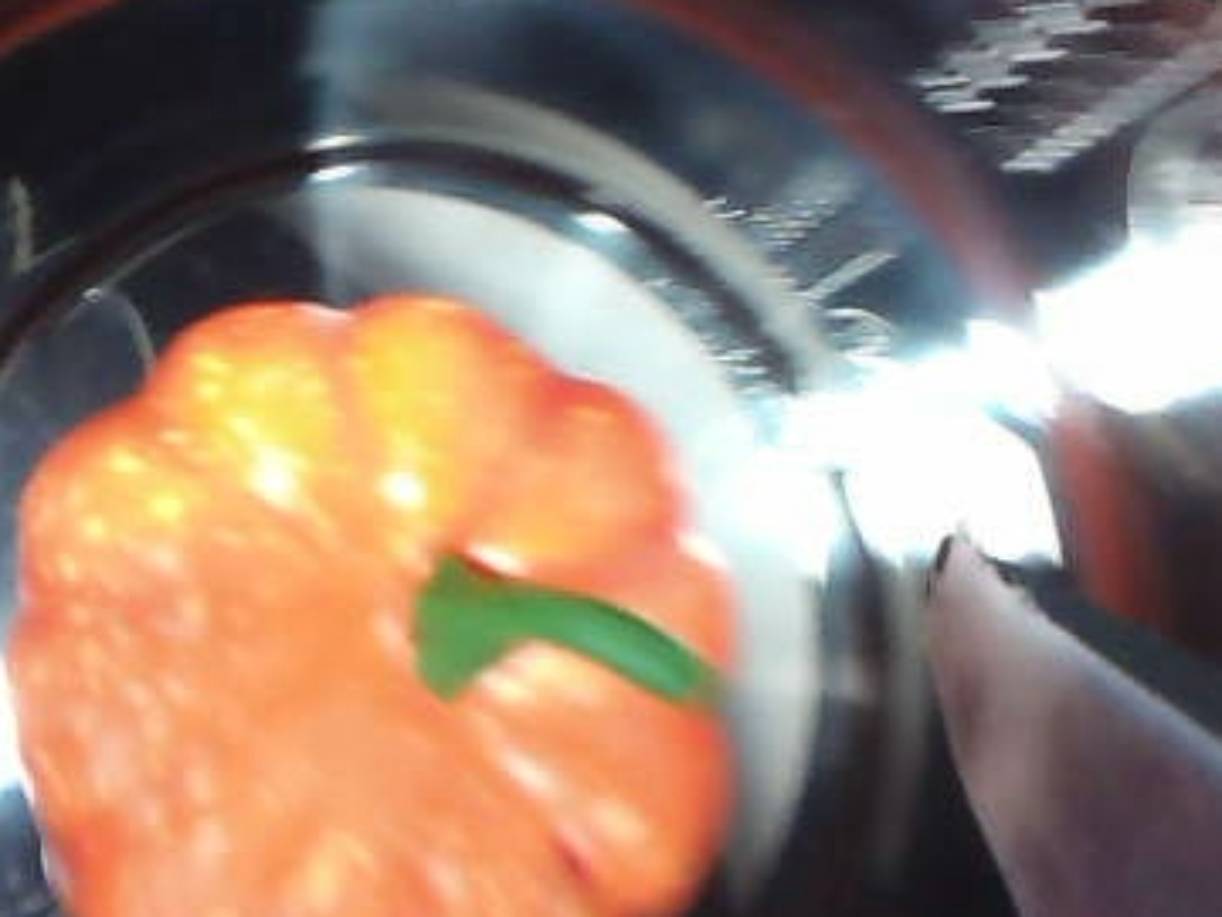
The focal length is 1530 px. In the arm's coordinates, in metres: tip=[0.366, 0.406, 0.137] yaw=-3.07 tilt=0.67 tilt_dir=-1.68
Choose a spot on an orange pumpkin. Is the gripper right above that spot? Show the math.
Orange pumpkin: at (310, 759)
Spot straight below the gripper: (386, 580)
Gap right in the image ≈ -0.009 m
Gap up in the image ≈ -0.014 m
Image right, in the arm's axes = (cos(yaw), sin(yaw)) = (cos(-3.07), sin(-3.07)) = (-0.997, -0.072)
Image up, in the arm's axes = (-sin(yaw), cos(yaw)) = (0.072, -0.997)
Move = gap right × image right + gap up × image up = -0.009 × (-0.997, -0.072) + (-0.014) × (0.072, -0.997) = (0.008, 0.015) m
New position = tip + move = (0.366, 0.406) + (0.008, 0.015) = (0.374, 0.421) m
Distance to move = √(0.008² + 0.015²) = 0.017 m
Lined up (within 0.02 m)? 0.017 < 0.02, so yes
